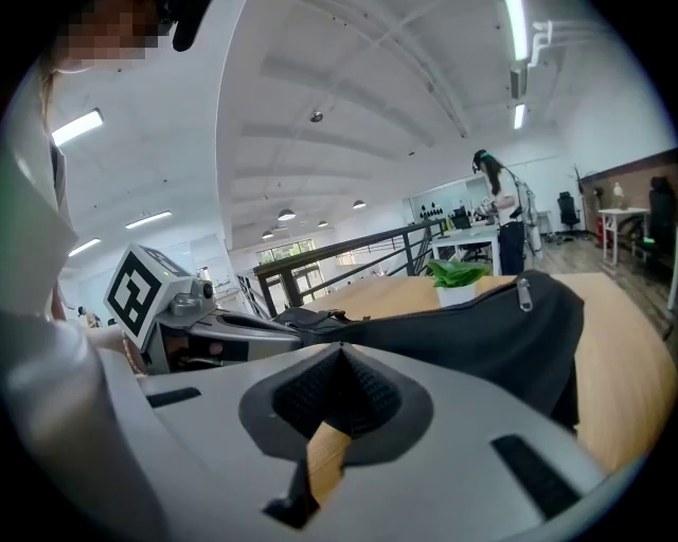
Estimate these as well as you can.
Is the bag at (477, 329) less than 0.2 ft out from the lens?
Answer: no
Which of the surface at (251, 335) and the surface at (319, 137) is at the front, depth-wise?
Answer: Pretty sure it's the surface at (251, 335).
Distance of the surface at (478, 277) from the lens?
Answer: About 1.0 ft.
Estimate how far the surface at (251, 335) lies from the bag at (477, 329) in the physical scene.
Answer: Close to 0.6 ft.
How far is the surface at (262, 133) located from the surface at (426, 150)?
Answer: It comes to 17.3 ft.
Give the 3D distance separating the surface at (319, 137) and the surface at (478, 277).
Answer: They're about 14.9 ft apart.
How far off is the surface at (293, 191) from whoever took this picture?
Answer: About 18.5 ft.
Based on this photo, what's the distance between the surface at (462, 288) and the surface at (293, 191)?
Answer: I'd say 21.1 ft.
